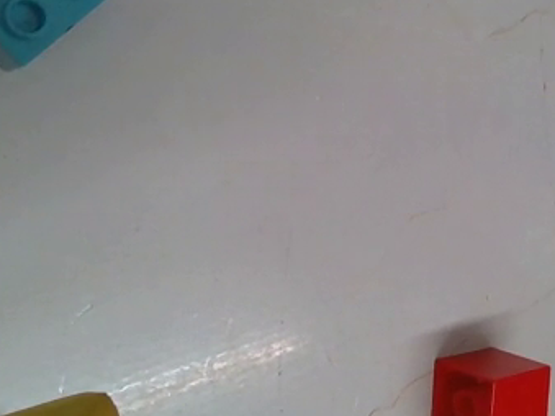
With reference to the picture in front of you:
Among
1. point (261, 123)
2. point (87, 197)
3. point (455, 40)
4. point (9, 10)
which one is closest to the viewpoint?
point (9, 10)

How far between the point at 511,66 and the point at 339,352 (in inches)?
5.81

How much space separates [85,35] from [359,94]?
9.6 cm

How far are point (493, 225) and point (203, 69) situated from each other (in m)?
0.15

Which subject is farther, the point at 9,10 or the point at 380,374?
the point at 380,374

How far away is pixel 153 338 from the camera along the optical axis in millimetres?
199

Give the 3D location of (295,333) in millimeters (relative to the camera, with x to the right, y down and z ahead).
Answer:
(7, 43, 227)

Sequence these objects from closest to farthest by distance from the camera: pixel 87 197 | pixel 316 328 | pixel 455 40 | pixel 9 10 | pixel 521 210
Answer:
pixel 9 10 → pixel 87 197 → pixel 316 328 → pixel 455 40 → pixel 521 210

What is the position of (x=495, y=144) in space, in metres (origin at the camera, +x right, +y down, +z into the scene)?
(0.096, -0.028, 0.274)

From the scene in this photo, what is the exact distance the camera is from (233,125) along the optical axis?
20.6cm

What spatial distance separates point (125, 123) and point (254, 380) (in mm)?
94

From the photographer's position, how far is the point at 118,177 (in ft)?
0.62

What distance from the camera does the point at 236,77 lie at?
205mm

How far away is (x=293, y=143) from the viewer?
0.22 m

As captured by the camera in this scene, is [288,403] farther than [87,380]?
Yes

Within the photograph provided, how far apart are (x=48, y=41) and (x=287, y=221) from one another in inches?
3.73

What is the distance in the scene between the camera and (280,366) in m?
0.23

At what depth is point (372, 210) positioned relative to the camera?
24.0cm

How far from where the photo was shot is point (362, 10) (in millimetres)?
229

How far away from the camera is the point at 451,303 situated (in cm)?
26.8

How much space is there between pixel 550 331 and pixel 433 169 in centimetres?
12.1

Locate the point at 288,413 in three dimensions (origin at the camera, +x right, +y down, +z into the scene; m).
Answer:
(0.004, 0.071, 0.228)

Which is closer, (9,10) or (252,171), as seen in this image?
(9,10)
